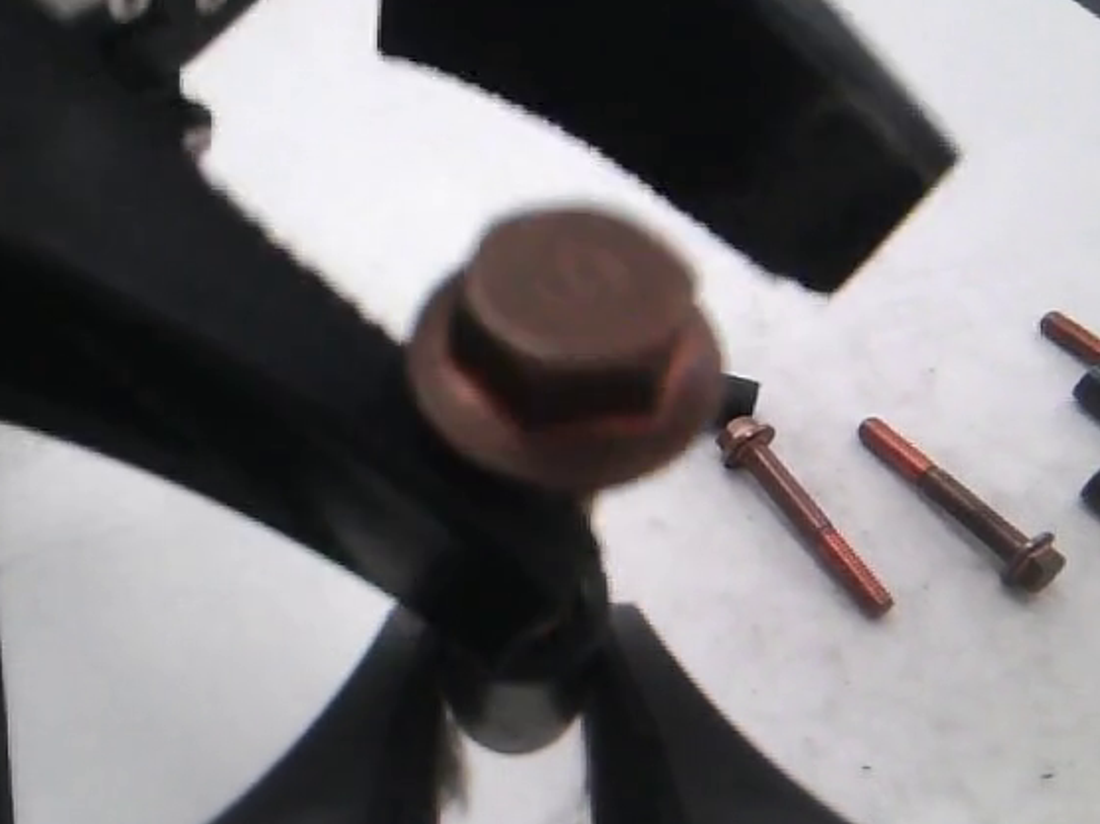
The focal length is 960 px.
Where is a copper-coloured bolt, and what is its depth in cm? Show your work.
Location: (745, 439)
Edges: (727, 423), (891, 597)
Size in pixels = sqrt((891 - 727)^2 + (597 - 423)^2) = 239 px
Real size ≈ 7.3 cm
Distance from the camera = focal length * real size / size in pixels = 960 * 7.3 / 239 = 29.3 cm
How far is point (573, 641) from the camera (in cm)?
9.1
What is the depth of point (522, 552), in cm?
6.6
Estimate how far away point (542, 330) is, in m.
0.059
